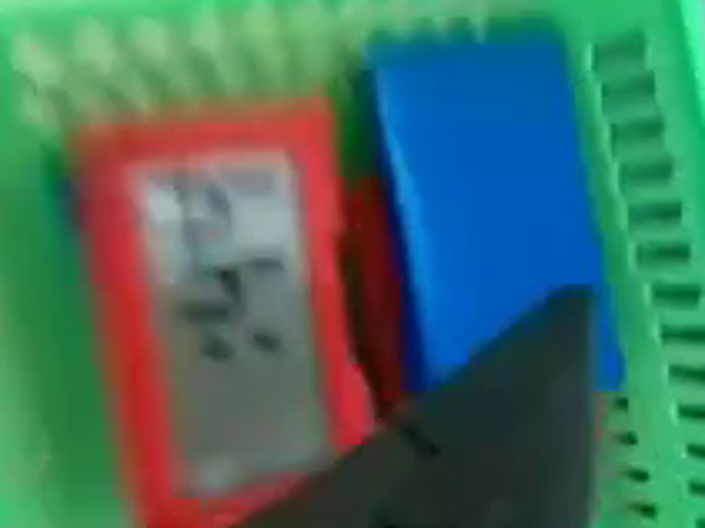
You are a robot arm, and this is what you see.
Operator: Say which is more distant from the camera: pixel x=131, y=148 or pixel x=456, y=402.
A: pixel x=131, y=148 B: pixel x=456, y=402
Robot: A
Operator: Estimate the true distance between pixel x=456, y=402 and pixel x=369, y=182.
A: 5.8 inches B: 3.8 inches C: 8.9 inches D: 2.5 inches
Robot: B
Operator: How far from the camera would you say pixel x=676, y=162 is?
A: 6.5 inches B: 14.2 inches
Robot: A
